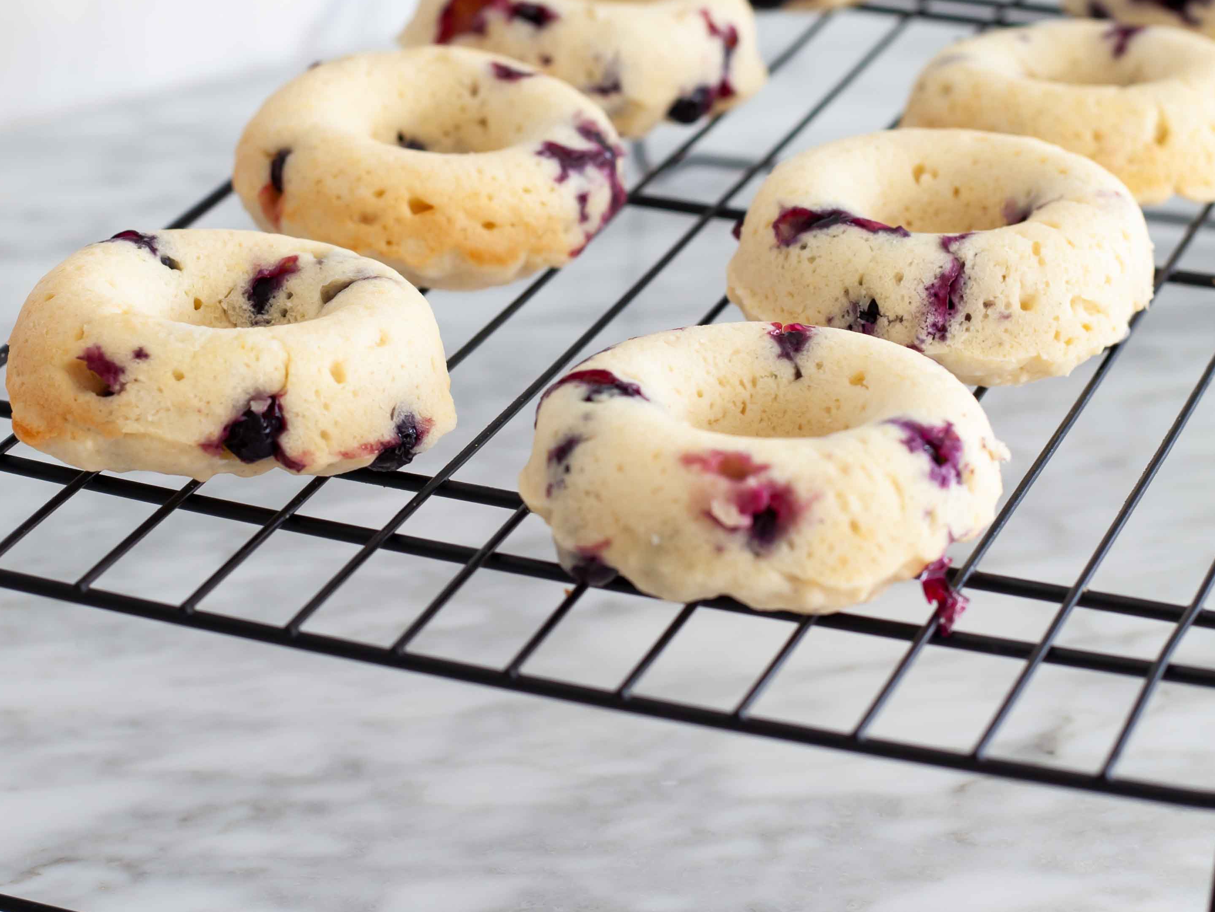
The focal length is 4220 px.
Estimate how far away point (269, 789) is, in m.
0.781
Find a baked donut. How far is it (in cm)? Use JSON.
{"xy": [758, 467], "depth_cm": 68.8}
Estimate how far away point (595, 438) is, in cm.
70.4
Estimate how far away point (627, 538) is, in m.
0.691
